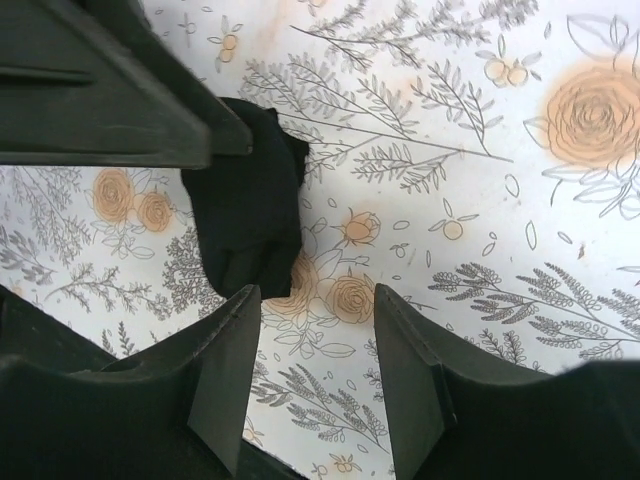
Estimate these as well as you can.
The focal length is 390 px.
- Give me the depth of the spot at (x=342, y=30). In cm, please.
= 20.7
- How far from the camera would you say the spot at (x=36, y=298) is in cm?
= 31.8
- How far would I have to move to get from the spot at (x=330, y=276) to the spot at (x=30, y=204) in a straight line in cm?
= 26.1
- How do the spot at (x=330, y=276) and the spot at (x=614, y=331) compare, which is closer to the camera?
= spot at (x=614, y=331)
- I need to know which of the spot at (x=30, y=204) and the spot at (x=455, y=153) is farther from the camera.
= spot at (x=30, y=204)
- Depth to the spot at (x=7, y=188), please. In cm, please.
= 32.2
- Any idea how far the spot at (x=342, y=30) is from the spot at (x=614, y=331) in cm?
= 19.6
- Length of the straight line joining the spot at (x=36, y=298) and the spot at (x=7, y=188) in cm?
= 9.5
